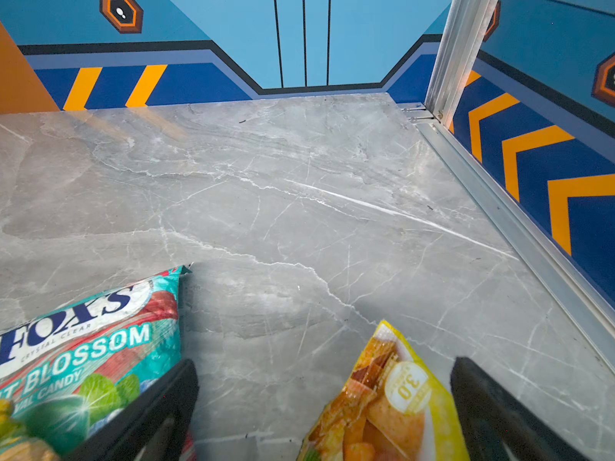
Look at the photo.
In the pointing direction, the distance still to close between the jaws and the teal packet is 2.9 centimetres.
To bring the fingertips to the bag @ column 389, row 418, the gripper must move 2.9 centimetres to the right, 3.2 centimetres down and 0.2 centimetres forward.
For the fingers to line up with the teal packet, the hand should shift 12.7 centimetres to the left.
